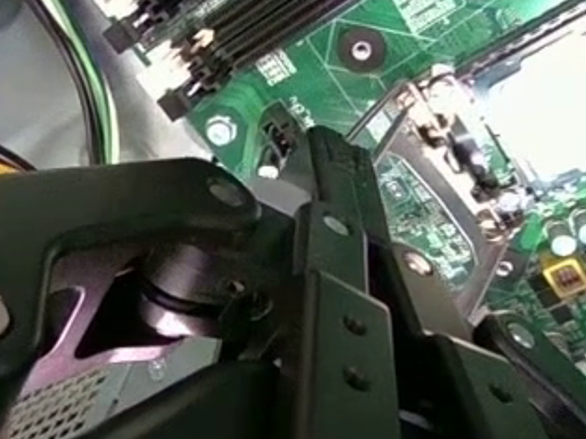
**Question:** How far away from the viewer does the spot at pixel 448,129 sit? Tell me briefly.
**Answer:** Looking through the camera, the spot at pixel 448,129 is about 18.8 cm away.

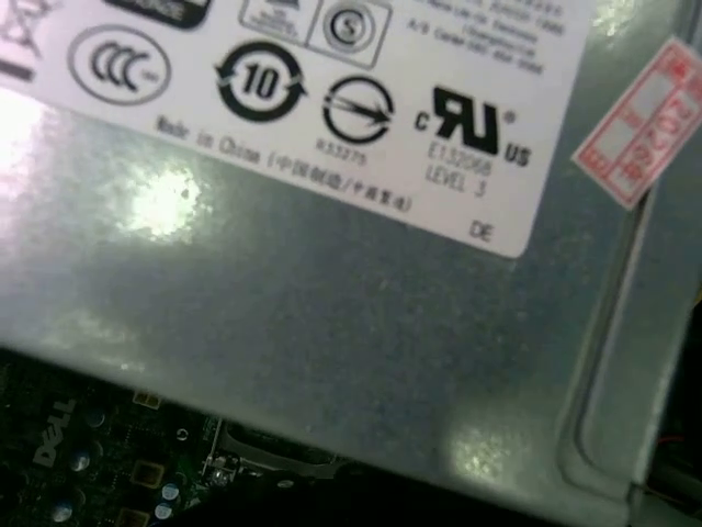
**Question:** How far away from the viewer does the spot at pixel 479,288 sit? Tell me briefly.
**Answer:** Looking through the camera, the spot at pixel 479,288 is about 3.6 cm away.

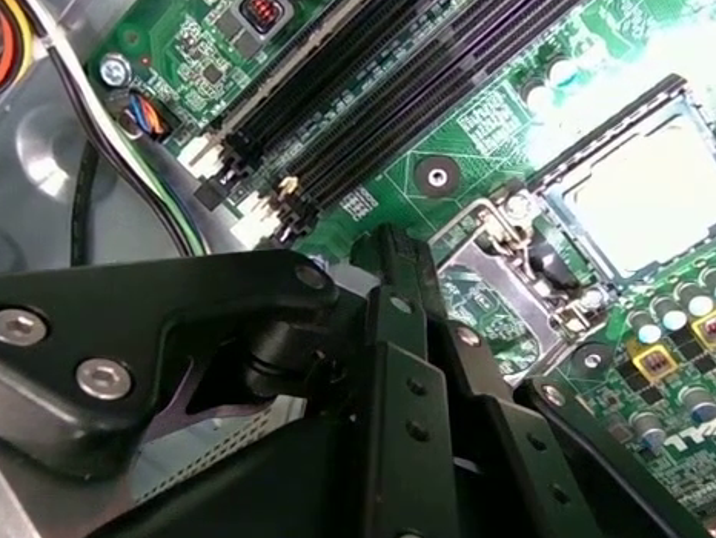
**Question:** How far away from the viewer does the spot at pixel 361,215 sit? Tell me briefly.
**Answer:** Looking through the camera, the spot at pixel 361,215 is about 16.9 cm away.

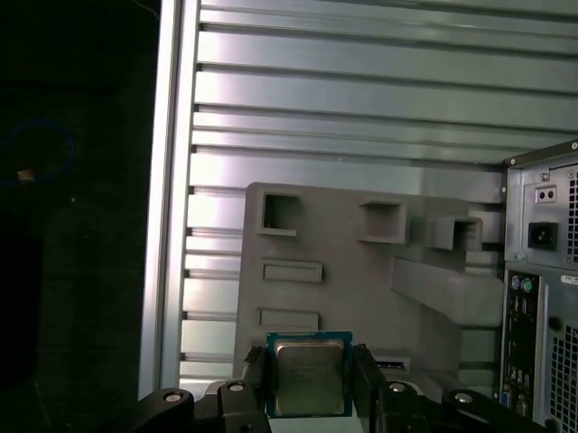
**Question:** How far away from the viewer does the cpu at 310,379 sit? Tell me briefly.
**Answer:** Looking through the camera, the cpu at 310,379 is about 14.5 cm away.

